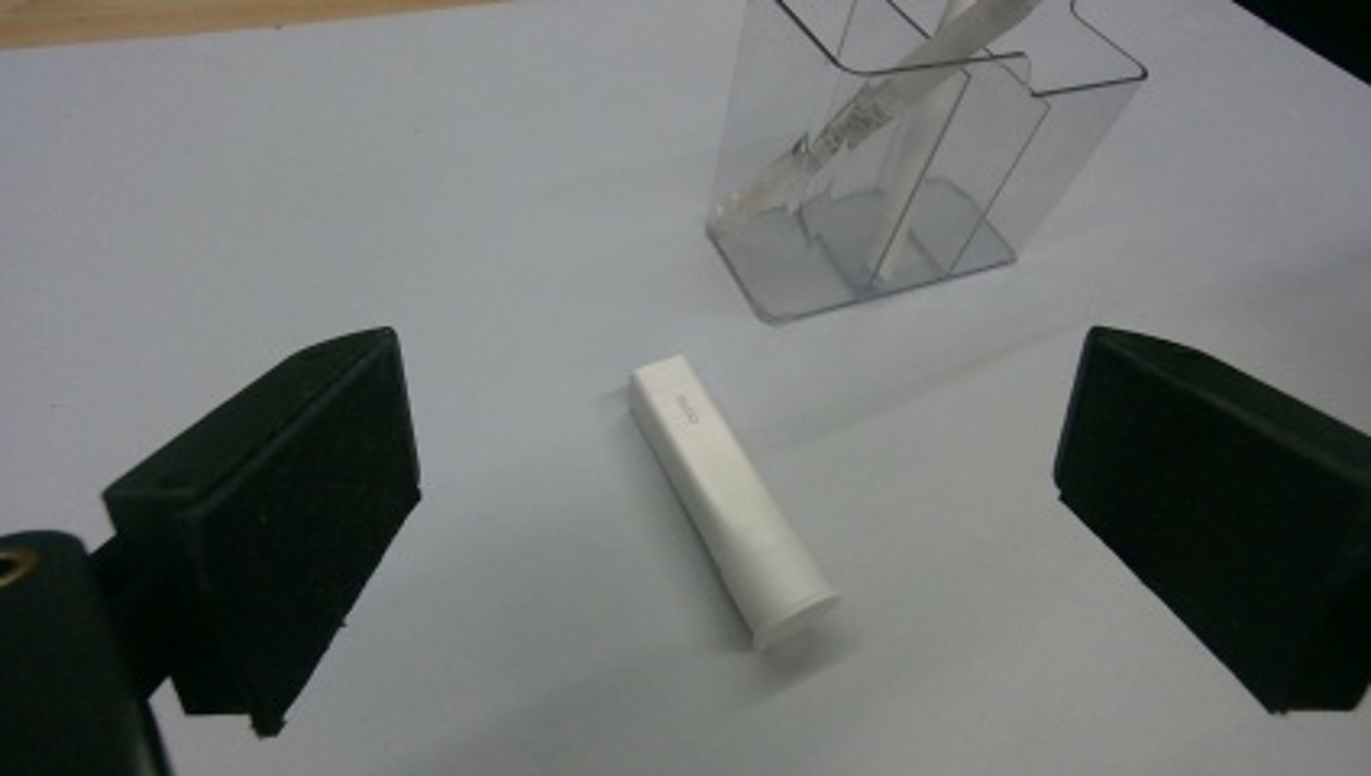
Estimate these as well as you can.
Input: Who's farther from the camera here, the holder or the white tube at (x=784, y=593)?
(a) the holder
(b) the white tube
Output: a
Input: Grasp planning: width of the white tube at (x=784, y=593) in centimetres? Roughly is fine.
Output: 2 cm
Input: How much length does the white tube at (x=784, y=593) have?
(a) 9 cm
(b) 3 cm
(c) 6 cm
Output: a
